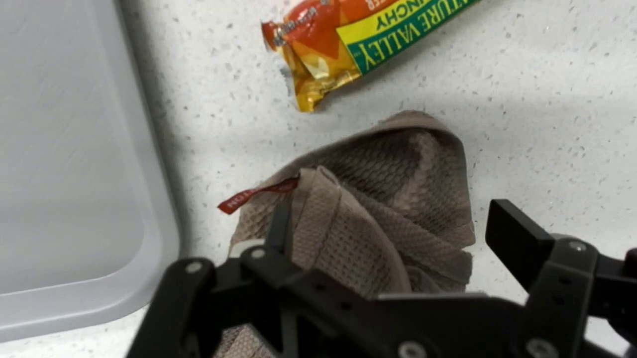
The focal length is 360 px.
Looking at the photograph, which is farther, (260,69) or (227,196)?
(227,196)

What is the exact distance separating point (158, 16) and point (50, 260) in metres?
0.142

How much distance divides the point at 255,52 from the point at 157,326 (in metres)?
0.129

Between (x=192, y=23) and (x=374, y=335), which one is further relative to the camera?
(x=192, y=23)

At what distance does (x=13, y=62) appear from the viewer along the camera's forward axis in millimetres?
152

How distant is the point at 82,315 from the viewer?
19.9 cm

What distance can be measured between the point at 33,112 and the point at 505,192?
10.48 inches

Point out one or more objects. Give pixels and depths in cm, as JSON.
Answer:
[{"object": "grey tray", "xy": [149, 218], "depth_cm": 19.1}, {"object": "orange-wrapped bar", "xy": [349, 40], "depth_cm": 15.3}, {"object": "cloth", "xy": [344, 233], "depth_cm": 16.9}]

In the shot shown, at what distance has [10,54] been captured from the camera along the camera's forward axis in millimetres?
150

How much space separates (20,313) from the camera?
19.6 cm

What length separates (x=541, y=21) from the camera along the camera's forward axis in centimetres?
19.5

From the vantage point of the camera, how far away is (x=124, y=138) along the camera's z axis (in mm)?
174

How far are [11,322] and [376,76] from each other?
23.4cm

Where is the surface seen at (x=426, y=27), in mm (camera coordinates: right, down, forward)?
(45, -64, 158)

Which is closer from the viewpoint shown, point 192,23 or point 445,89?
point 192,23

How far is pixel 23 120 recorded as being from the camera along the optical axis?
16.2cm

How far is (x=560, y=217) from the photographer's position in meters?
0.263

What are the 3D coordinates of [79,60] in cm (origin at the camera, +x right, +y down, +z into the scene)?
(-10.4, -4.9, 15.6)
